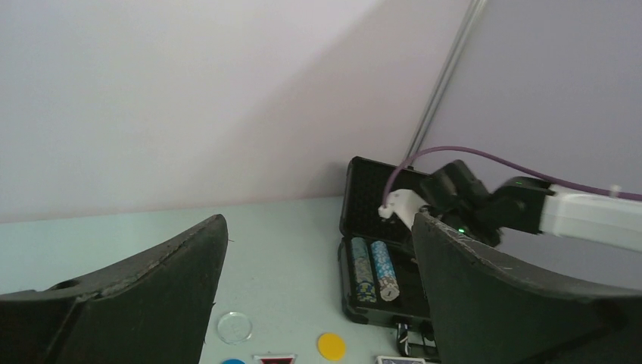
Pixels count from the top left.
**Looking at this photo, is the point at column 266, row 149 or the point at column 223, row 310 farther from where the picture was taken? Reply in plain English.**
From the camera's viewpoint, the farther of the point at column 266, row 149 and the point at column 223, row 310 is the point at column 266, row 149.

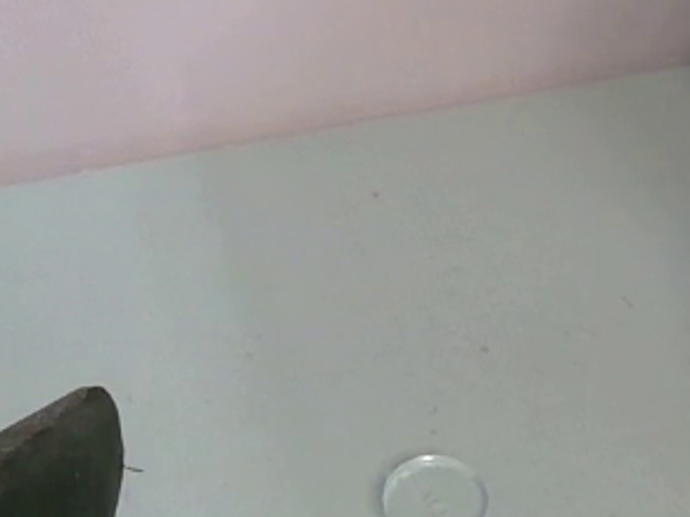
**Looking at this photo, is the point at column 129, row 72 or the point at column 197, row 484 farther from where the picture was taken? Reply in plain English.**
From the camera's viewpoint, the farther of the point at column 129, row 72 and the point at column 197, row 484 is the point at column 129, row 72.

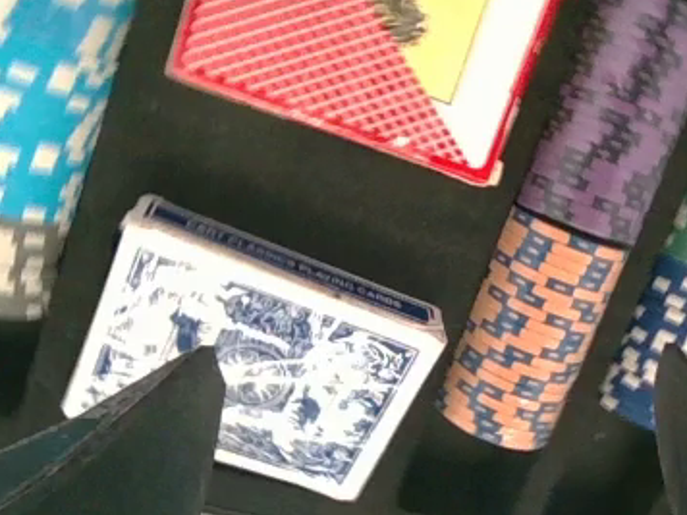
**Looking at this photo, is the point at column 224, row 60 or the point at column 180, row 456 farther from where the picture was taken? Reply in plain English.**
From the camera's viewpoint, the farther of the point at column 224, row 60 and the point at column 180, row 456 is the point at column 224, row 60.

